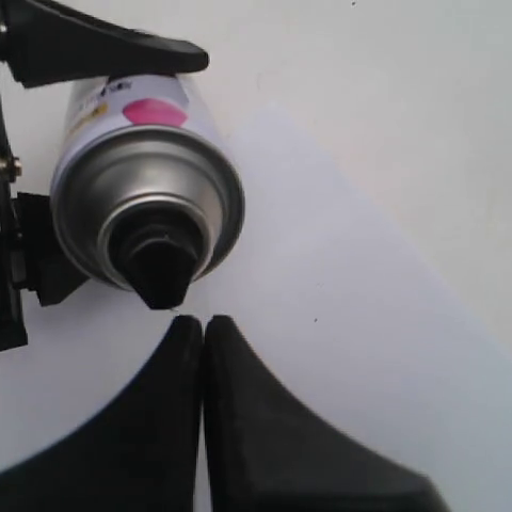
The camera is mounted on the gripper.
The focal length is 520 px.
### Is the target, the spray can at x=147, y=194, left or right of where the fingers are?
left

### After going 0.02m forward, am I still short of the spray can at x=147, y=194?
yes

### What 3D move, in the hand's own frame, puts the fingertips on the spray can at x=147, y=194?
0.014m to the left; 0.034m up; 0.036m forward

